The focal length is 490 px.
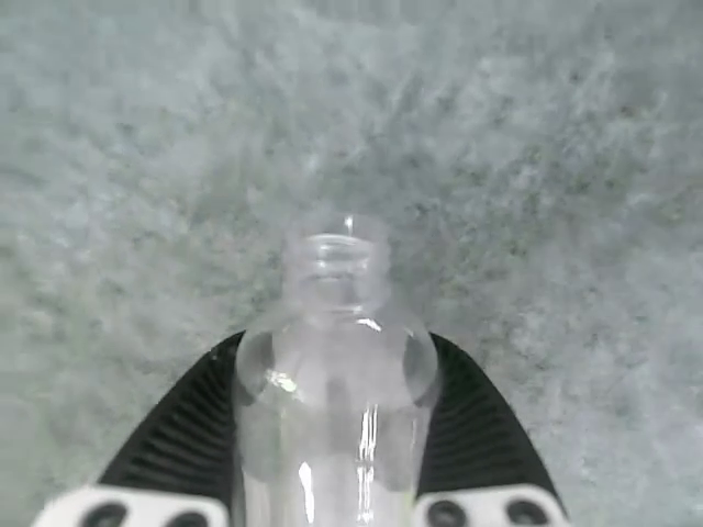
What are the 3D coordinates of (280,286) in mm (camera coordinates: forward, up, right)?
(124, -5, -20)

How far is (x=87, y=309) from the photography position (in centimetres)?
13.5

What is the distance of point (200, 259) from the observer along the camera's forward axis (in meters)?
0.13

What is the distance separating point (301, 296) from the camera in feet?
0.39

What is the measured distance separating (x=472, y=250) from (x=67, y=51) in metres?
0.10

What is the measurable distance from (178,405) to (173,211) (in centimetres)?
4.8

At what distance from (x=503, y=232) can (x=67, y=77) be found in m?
0.10

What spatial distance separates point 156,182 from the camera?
4.62 inches

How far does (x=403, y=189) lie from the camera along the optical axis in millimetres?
115

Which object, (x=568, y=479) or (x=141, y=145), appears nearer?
(x=141, y=145)

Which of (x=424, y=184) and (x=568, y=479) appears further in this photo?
(x=568, y=479)

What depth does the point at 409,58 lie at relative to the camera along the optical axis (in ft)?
0.33

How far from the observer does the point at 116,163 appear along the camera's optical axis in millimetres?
115

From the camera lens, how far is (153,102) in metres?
0.11

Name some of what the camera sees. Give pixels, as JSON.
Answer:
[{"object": "held bottle", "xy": [335, 276]}]

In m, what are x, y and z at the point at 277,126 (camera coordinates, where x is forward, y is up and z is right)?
(0.110, 0.031, -0.019)

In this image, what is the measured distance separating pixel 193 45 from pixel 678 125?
0.339ft
